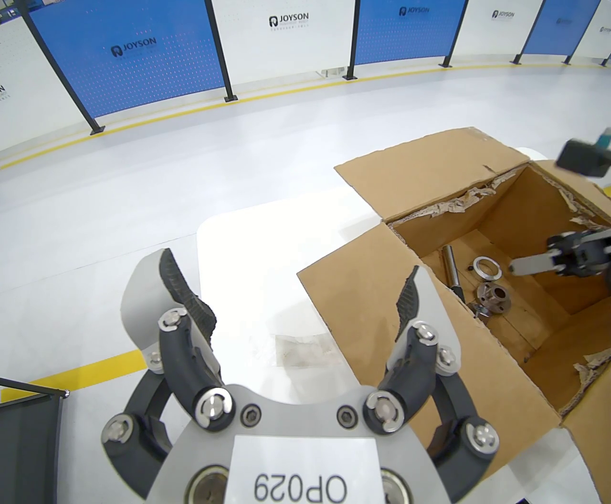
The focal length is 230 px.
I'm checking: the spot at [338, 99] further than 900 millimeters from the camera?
Yes
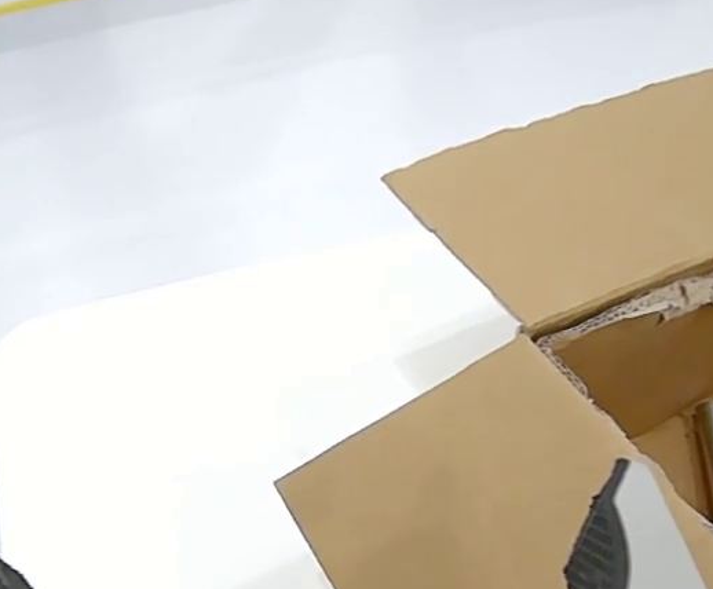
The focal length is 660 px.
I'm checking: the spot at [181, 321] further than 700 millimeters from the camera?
No
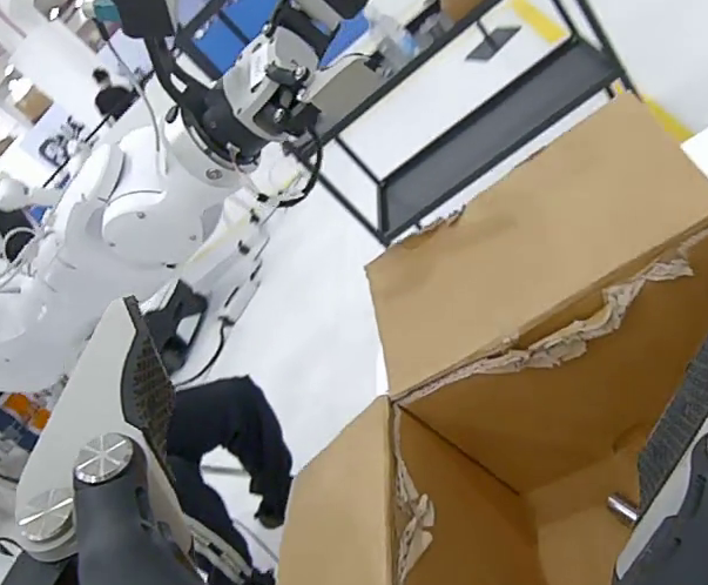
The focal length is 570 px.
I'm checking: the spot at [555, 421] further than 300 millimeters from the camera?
Yes
